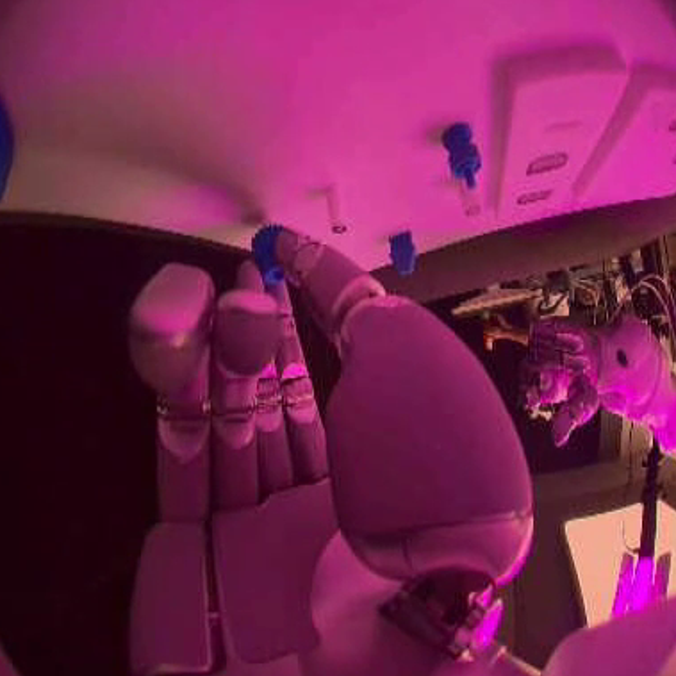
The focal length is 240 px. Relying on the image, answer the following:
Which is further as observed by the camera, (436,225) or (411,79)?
(436,225)

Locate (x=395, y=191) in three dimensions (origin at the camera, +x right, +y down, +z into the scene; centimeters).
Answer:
(3.2, -6.6, 12.5)

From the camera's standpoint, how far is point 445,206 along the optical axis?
0.14 metres

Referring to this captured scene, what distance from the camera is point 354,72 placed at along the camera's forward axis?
56mm

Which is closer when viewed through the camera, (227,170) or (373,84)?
(373,84)

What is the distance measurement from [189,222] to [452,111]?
0.422 feet

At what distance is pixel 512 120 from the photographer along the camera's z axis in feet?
0.21

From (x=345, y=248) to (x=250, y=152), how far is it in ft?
0.39

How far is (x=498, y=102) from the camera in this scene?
0.203 feet

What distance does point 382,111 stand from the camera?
7.1cm

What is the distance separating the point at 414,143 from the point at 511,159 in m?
0.05

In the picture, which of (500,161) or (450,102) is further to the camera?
(500,161)

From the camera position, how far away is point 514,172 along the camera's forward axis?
0.305 ft

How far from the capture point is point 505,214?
145 mm

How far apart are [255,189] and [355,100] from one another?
0.190ft

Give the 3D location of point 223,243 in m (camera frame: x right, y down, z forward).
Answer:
(-0.072, -0.048, 0.139)

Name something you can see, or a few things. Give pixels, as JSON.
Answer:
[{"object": "small blue peg", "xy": [268, 247]}]

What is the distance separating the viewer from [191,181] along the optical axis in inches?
3.26
